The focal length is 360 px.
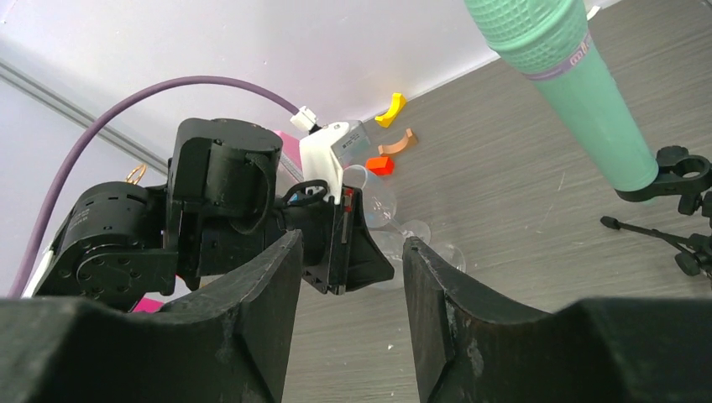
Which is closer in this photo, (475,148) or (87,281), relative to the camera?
(87,281)

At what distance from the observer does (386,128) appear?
31.12 inches

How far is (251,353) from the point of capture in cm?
8.0

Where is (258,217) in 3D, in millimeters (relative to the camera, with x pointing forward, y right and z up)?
(265, -73, -11)

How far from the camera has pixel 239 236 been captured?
270 mm

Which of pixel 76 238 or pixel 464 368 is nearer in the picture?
pixel 464 368

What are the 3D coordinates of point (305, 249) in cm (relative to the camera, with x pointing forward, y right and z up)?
(30.8, -4.5, -4.0)

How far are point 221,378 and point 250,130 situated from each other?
214 millimetres

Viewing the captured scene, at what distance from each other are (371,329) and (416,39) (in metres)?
0.545

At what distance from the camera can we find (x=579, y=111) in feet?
0.675

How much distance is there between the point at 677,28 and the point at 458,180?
370 mm

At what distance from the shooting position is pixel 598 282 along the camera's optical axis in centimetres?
41.6

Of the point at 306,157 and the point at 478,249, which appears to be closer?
the point at 306,157

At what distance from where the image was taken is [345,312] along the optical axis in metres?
0.606

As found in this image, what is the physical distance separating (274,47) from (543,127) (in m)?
0.529

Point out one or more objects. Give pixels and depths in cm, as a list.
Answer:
- green microphone (571,92): 19.6 cm

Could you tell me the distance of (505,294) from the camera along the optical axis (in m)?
0.470

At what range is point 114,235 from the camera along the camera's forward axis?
0.726 ft
